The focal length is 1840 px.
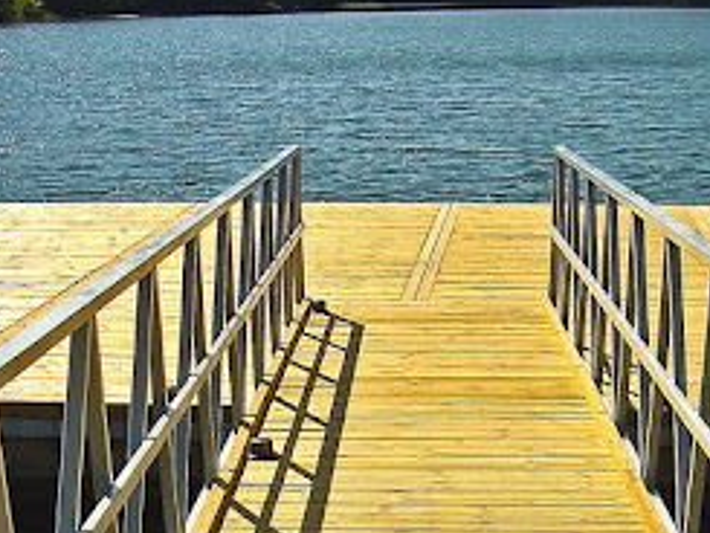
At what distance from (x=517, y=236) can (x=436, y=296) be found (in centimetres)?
290

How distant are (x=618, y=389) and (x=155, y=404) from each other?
80.7 inches

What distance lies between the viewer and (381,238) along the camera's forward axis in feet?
45.2

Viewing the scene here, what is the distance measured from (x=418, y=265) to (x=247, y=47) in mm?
59818

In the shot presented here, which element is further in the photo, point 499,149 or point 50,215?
point 499,149

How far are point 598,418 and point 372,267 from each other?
469cm

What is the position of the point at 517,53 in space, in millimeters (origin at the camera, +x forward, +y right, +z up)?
(64955, 5716, 7487)

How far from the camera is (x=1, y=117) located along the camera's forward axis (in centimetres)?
3739

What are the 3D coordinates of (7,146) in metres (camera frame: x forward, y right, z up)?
(31.33, -5.86, 2.02)

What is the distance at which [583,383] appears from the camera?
8.55m

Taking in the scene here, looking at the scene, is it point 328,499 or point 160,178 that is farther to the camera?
point 160,178

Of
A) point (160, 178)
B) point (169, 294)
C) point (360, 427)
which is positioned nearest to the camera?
point (360, 427)

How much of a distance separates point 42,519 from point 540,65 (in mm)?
48662

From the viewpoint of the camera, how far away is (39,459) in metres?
8.28

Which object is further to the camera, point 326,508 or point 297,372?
point 297,372

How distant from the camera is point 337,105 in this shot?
39.8m

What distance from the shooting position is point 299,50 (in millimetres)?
68815

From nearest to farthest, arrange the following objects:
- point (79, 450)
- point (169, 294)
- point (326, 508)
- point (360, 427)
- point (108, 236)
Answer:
point (79, 450), point (326, 508), point (360, 427), point (169, 294), point (108, 236)

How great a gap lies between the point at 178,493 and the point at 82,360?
6.24 feet

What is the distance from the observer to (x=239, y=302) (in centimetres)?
770

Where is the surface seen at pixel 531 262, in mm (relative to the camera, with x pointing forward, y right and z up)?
(12619, 1214, 29)

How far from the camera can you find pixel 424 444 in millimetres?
7472

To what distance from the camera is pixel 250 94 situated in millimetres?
44399
